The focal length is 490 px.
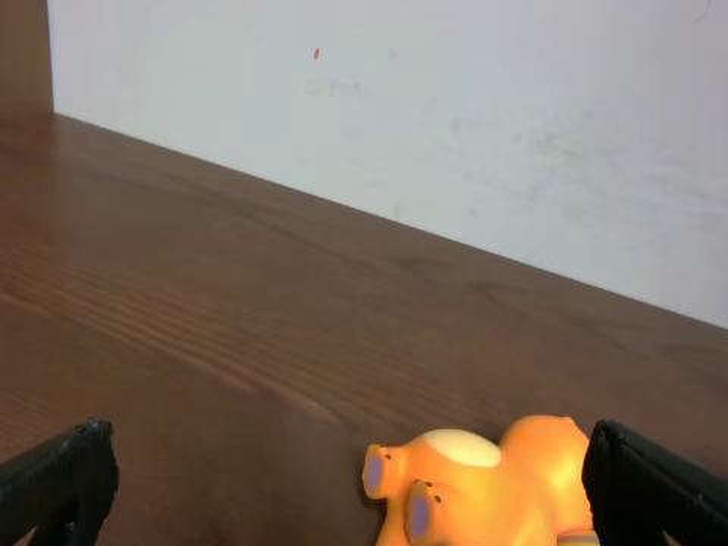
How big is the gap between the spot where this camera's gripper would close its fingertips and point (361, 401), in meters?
0.26

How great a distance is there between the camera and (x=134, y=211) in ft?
1.61

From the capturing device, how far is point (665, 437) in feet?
1.30

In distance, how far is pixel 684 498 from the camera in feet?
0.23

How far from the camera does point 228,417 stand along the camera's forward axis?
303mm

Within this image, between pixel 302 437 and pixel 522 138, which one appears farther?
pixel 522 138

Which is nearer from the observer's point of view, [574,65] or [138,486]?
[138,486]

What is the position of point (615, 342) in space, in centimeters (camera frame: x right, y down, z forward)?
(25.3, 7.0, 50.5)

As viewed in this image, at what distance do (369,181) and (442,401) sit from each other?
0.33 m

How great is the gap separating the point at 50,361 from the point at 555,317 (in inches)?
17.79

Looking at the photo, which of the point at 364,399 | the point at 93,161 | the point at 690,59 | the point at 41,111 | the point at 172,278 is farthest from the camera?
the point at 41,111

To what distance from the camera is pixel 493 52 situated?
0.52 m

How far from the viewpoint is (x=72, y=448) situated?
0.08 meters

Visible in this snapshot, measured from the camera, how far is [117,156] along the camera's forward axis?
0.60m

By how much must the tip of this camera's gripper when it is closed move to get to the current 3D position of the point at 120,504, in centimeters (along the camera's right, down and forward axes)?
(-11.7, 8.2, 14.5)

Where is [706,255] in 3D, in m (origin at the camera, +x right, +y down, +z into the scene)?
(0.381, -0.019, 0.562)

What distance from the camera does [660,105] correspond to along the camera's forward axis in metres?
0.50

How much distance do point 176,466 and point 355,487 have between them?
102 mm

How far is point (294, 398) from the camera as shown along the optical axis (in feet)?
1.09

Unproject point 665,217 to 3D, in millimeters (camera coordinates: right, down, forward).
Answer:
(331, -61, 553)

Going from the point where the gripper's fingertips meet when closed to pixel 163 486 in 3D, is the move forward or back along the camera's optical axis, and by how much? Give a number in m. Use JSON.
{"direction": "forward", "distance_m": 0.158}

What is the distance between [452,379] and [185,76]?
488 millimetres

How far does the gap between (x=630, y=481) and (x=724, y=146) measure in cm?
55.7

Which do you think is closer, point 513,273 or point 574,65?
point 574,65

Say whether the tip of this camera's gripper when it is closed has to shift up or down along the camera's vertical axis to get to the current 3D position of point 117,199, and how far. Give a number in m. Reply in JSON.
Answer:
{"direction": "up", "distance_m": 0.111}

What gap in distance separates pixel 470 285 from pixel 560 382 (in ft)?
0.47

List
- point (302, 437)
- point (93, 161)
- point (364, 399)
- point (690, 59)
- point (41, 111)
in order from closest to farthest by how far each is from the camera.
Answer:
1. point (302, 437)
2. point (364, 399)
3. point (690, 59)
4. point (93, 161)
5. point (41, 111)
